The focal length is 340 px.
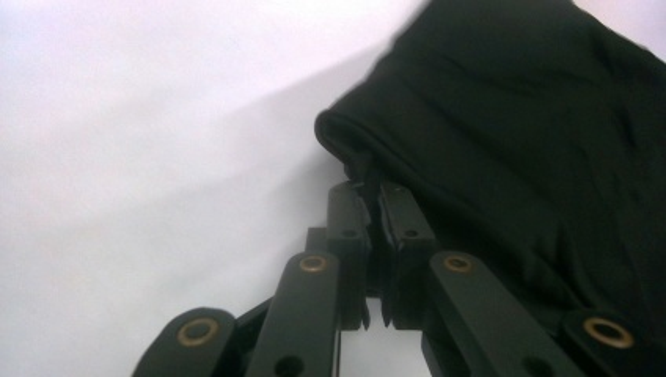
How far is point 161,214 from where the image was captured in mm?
114

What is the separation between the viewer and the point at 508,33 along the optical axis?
0.19m

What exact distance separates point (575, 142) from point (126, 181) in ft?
0.73

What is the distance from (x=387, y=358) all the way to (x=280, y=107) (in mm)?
106

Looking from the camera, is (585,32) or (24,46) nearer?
(24,46)

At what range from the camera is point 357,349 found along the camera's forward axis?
0.407 feet

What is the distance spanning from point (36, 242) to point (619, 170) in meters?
0.28

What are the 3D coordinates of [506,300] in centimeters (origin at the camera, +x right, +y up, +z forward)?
(3.1, -2.0, 6.0)

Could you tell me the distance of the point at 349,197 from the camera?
0.10 metres

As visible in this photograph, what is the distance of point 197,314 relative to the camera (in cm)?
6.1

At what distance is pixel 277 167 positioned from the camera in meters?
0.13

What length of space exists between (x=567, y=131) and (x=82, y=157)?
22.9 cm

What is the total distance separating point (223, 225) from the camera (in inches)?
4.71

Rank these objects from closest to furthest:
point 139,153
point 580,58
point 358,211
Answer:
1. point 358,211
2. point 139,153
3. point 580,58

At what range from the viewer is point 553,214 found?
0.17 meters

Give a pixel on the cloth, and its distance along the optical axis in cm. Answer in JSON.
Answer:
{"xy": [509, 142], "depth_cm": 17.3}

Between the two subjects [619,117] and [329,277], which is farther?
[619,117]

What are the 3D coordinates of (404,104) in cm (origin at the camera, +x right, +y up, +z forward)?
(3.1, 3.7, 15.0)
